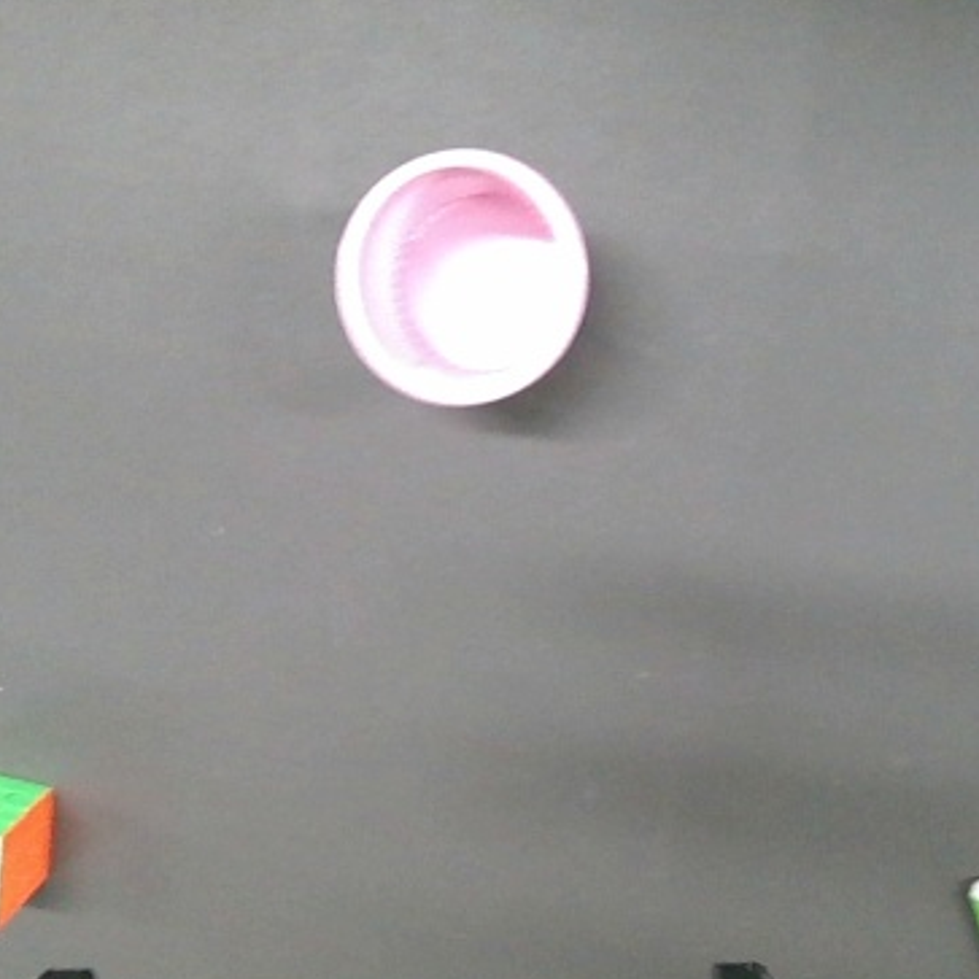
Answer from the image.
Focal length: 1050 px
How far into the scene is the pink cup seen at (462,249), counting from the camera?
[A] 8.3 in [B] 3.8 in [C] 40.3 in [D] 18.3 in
D
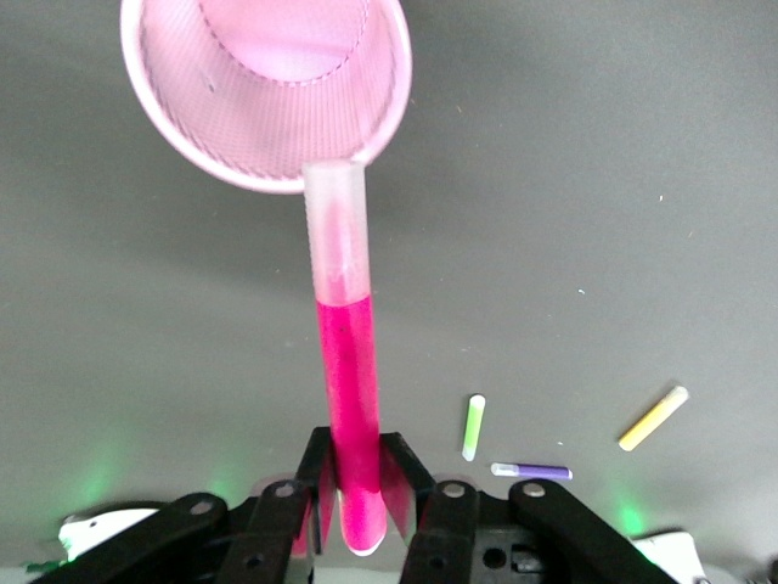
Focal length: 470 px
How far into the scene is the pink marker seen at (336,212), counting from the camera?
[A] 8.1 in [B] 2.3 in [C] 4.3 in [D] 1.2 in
C
